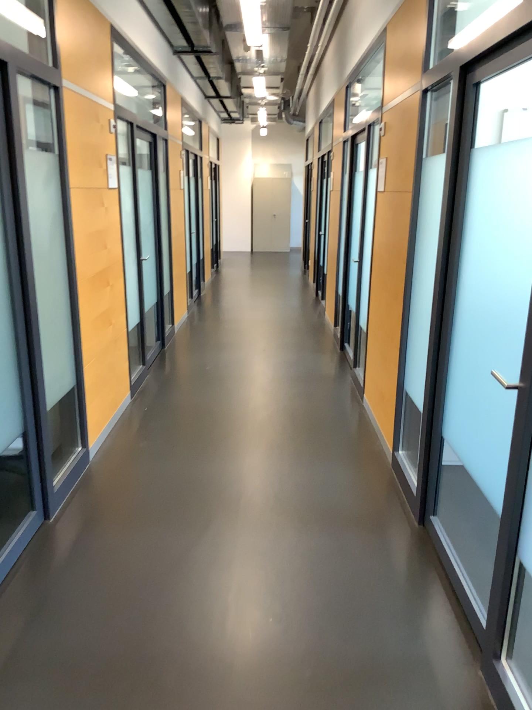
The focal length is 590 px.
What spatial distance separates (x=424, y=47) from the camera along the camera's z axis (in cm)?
291

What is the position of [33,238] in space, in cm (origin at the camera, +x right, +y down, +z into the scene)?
(-108, -51, 274)

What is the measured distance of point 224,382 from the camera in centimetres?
498

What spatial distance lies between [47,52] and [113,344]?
71.6 inches

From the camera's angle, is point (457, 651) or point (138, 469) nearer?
point (457, 651)

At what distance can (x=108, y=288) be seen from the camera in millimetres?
3932

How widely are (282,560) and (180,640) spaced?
2.05 feet

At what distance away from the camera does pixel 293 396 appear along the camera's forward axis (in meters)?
4.65

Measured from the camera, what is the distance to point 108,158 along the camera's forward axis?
3.90m

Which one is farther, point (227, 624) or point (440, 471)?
point (440, 471)

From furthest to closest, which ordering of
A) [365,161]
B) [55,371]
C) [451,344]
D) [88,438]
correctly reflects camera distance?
1. [365,161]
2. [88,438]
3. [55,371]
4. [451,344]

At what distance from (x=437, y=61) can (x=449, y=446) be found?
1.72 metres

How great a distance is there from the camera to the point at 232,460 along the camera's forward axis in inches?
140

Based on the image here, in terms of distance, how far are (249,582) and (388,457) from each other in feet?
4.64

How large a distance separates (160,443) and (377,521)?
1521 millimetres

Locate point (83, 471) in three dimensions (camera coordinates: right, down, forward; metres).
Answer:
(-1.04, 0.71, 3.37)

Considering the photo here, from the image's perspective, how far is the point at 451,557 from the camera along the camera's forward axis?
2.44m

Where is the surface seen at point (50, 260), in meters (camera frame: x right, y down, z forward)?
(-1.10, -0.44, 3.01)

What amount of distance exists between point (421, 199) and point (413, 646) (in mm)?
2067

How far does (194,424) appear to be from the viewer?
13.5 ft

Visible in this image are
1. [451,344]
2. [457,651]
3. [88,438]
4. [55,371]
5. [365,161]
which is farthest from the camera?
[365,161]

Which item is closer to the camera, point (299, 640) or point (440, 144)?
point (299, 640)

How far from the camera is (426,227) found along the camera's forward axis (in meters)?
2.89
